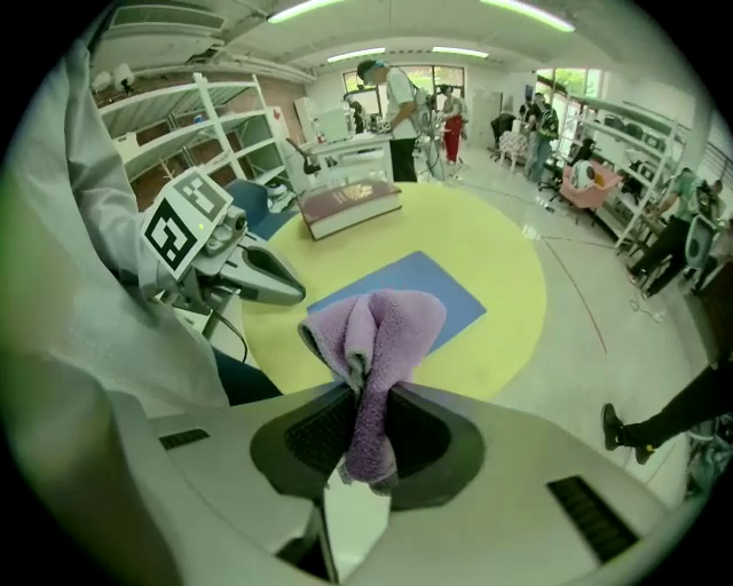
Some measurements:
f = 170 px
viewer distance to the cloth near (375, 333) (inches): 4.2
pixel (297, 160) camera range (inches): 92.3
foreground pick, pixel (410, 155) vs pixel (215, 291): pixel (215, 291)
